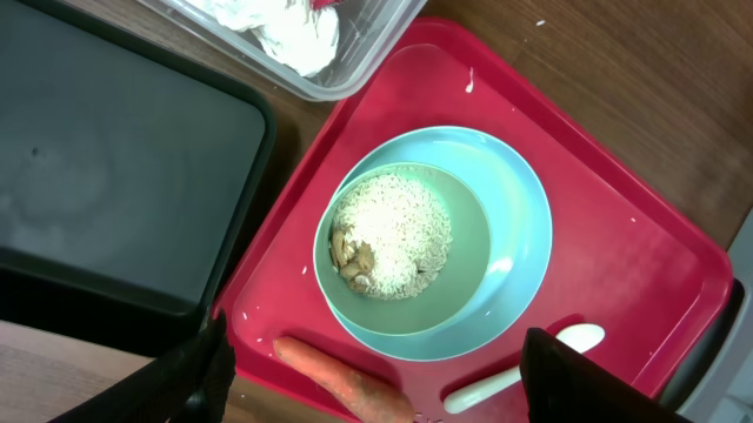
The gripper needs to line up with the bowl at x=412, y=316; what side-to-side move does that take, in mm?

right 27 mm

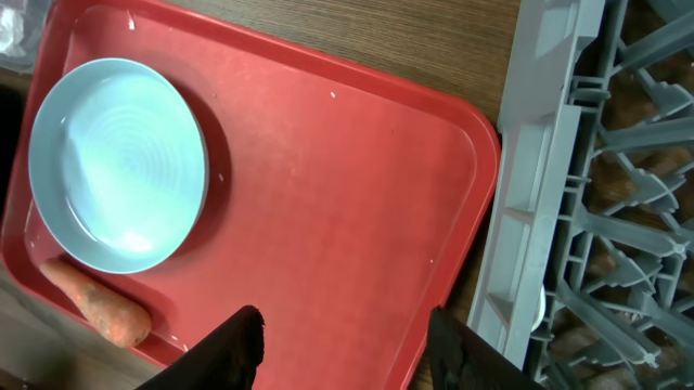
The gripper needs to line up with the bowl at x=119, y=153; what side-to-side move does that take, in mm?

left 205 mm

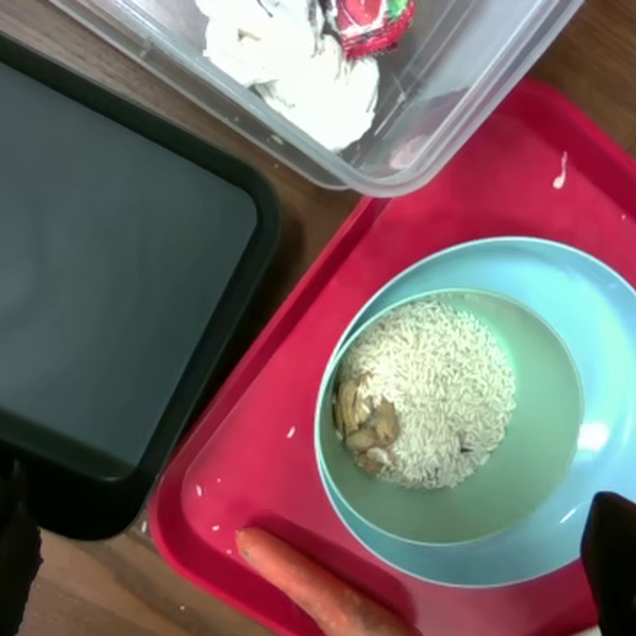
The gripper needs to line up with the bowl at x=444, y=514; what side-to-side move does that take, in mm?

right 67 mm

